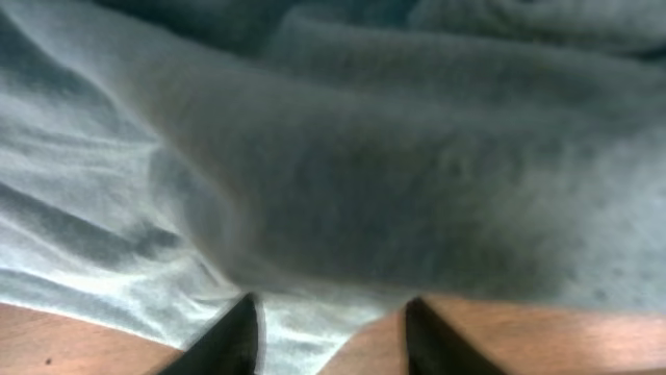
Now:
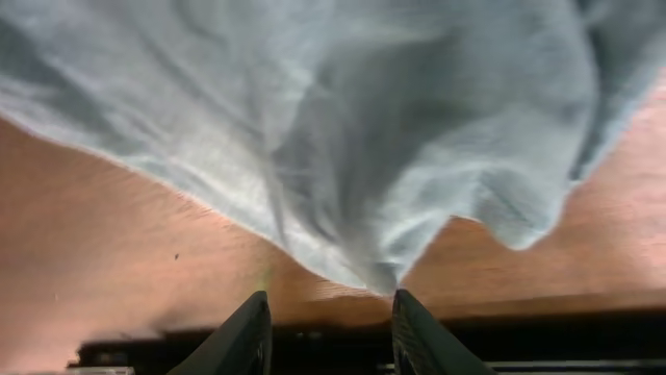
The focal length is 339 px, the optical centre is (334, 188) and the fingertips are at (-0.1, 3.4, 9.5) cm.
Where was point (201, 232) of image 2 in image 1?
[70, 339]
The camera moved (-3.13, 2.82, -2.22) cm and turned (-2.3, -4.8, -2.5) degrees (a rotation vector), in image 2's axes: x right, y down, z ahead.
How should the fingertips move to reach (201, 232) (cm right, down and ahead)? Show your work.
Match in image 1: (70, 339)
Lens distortion: small
Corrected for the turn = (70, 339) rotated by (2.3, 4.8, 2.5) degrees = (111, 305)
Disparity in x = 111 − 201 = -90 px
Pixels from centre = 111 − 334 = -223 px
Depth = (focal length × move right − pixels from centre × move ahead) / disparity = (339 × (-3.13) − (-223) × (-2.22)) / (-90) = (-1061.07 − 495.06) / (-90) = -1556.13 / (-90) = 17.3 cm
Right of the camera = (x − centre x) × depth / focal length = (201 − 334) × 17.3 / 339 = -6.8 cm
Down from the camera = (y − centre y) × depth / focal length = (232 − 188) × 17.3 / 339 = 2.2 cm
Offset = (right, down, depth) − fingertips = (-6.8, 2.2, 17.3) − (-0.1, 3.4, 9.5) = (-6.7, -1.2, 7.8) cm
Between the fingers? no
